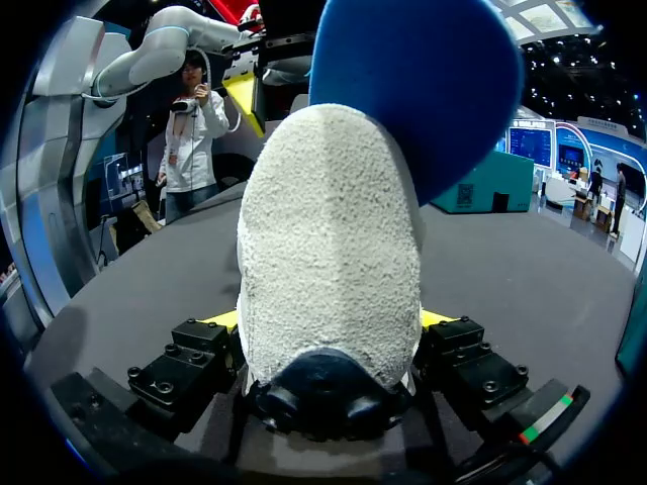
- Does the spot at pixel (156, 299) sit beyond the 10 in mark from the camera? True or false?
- false
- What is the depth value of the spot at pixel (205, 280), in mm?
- About 201 mm from the camera.
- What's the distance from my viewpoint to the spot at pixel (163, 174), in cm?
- Its depth is about 103.1 cm.
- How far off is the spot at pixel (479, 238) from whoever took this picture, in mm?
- The depth is 264 mm.
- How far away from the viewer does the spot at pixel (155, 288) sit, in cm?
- It's roughly 17.8 cm from the lens.
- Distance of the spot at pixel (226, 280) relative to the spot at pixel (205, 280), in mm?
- 27 mm
